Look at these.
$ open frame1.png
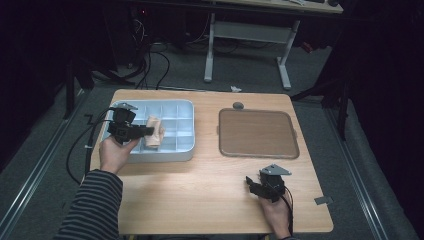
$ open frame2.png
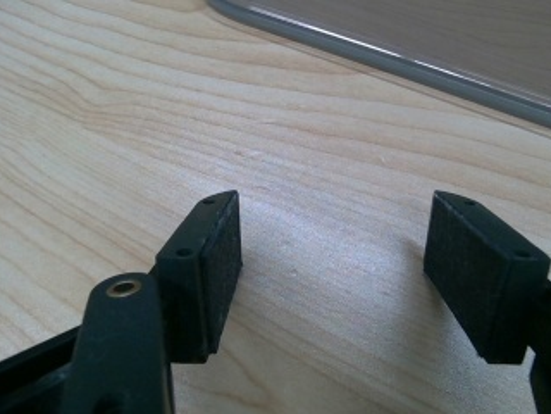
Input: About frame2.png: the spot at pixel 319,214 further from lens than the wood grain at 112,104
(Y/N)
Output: N
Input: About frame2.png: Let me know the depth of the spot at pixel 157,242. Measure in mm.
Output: 113
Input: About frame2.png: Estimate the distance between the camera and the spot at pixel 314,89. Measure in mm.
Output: 140
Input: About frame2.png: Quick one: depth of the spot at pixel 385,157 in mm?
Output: 122
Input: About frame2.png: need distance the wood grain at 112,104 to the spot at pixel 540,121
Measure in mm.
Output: 154
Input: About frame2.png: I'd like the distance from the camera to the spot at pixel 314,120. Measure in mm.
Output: 132
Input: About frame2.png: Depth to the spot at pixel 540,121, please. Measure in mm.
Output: 124
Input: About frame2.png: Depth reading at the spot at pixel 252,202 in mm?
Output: 117
